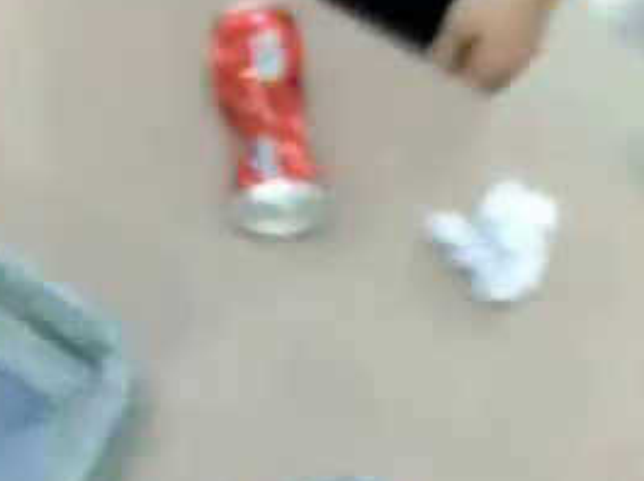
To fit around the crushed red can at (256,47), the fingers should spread 4.1 centimeters.
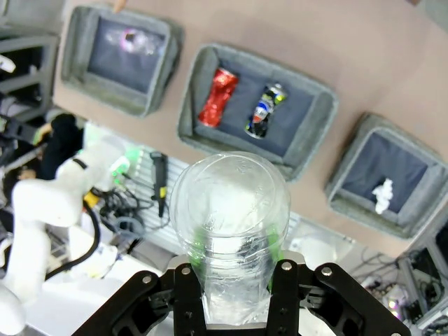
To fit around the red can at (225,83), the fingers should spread 4.0 centimeters.
